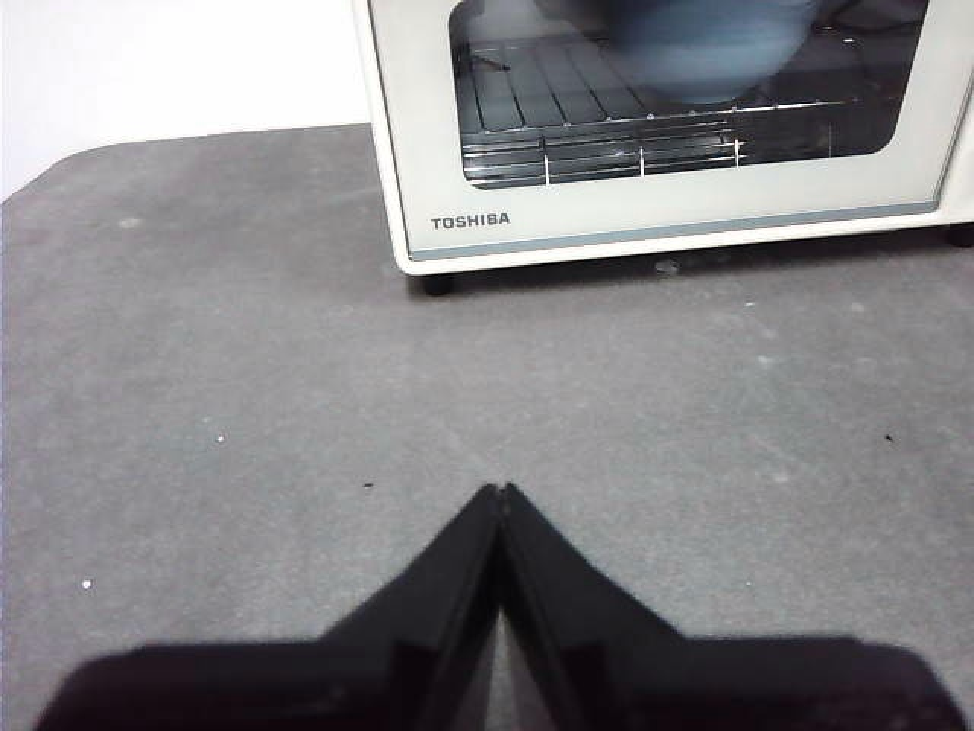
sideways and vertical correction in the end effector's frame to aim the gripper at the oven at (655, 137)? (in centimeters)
7.8 centimeters to the right and 5.7 centimeters up
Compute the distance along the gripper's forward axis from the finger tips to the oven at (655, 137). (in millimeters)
265 millimeters
